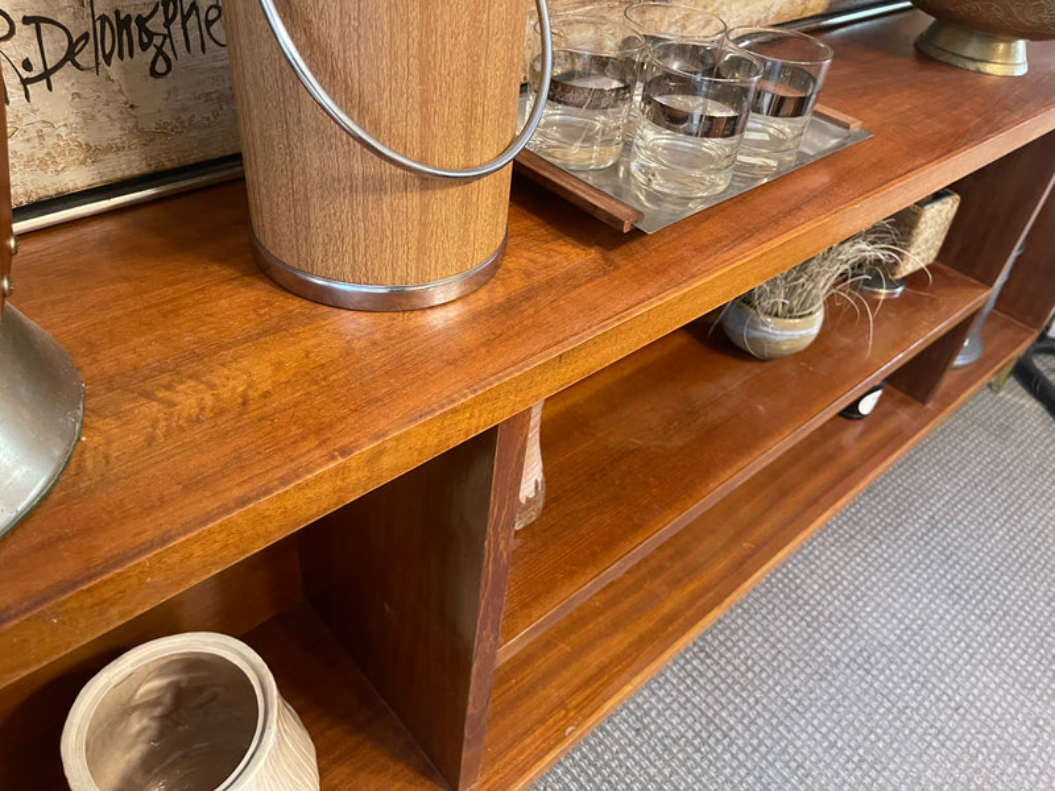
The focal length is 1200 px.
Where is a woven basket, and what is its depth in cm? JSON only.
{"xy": [923, 230], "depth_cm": 118.0}
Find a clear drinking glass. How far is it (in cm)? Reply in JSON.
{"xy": [691, 116], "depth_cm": 78.5}
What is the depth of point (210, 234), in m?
0.74
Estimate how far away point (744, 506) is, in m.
1.20
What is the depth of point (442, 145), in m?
0.65
